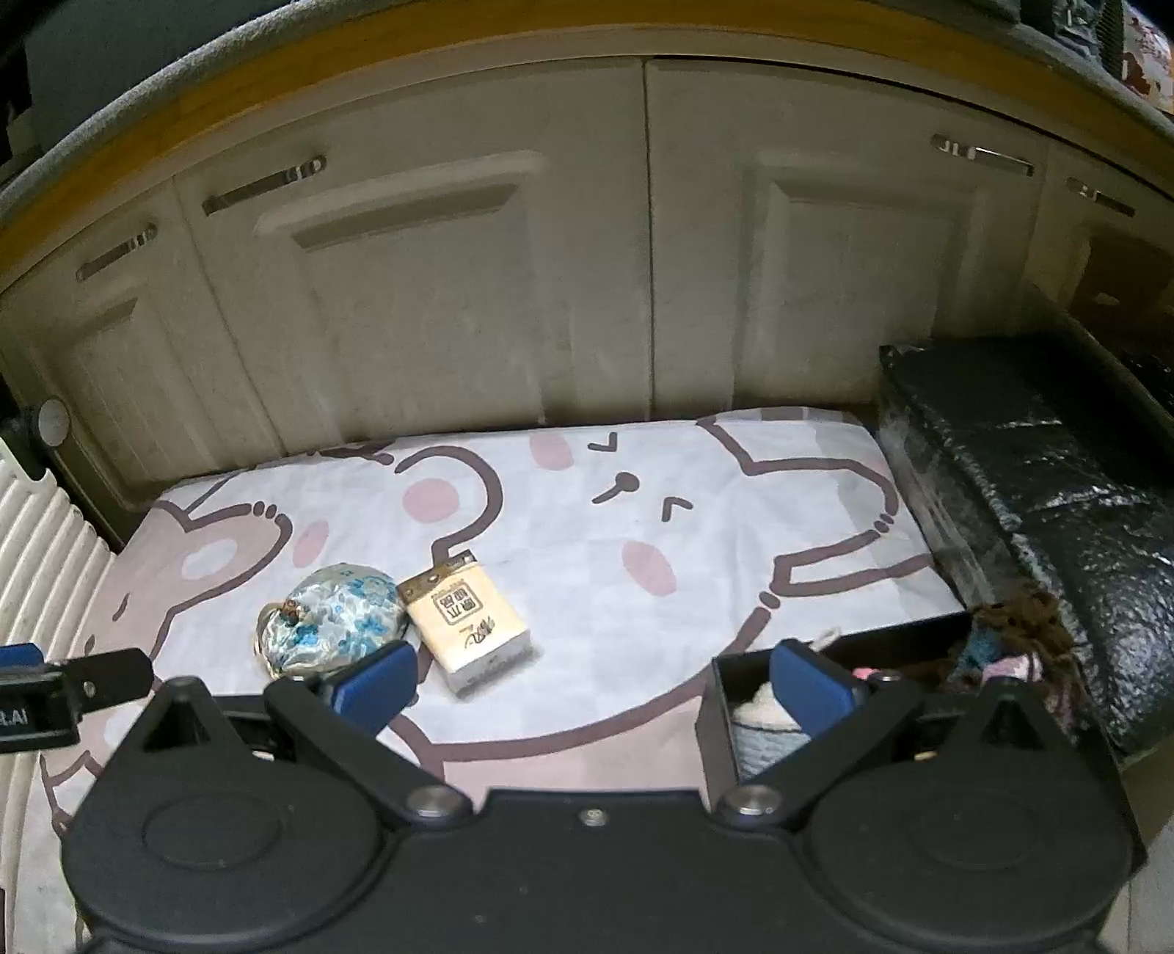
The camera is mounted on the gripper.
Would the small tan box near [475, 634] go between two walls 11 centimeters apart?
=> yes
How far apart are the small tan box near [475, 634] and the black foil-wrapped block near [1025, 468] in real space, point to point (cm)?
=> 36.3 centimeters
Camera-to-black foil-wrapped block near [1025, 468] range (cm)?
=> 27.5 centimeters
